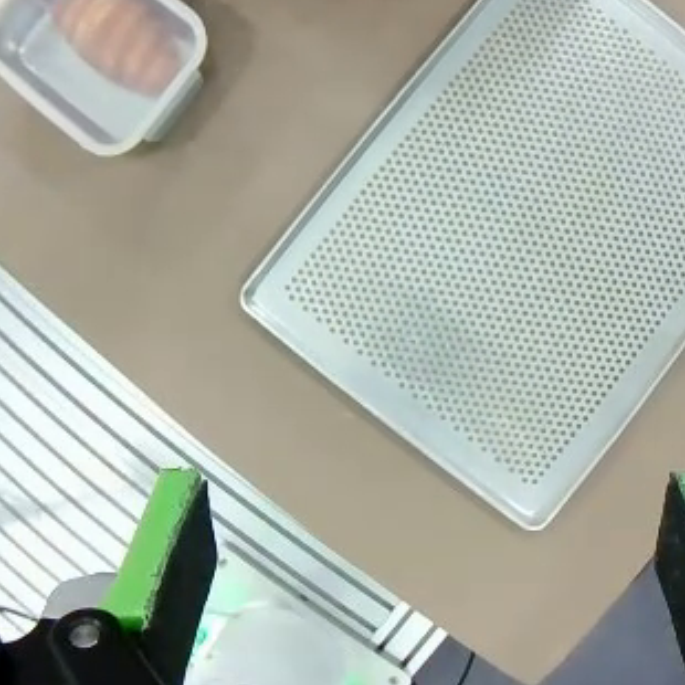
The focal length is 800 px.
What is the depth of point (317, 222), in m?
0.631
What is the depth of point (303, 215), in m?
0.619
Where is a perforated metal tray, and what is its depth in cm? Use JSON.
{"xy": [531, 217], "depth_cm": 63.4}
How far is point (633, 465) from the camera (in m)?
0.628
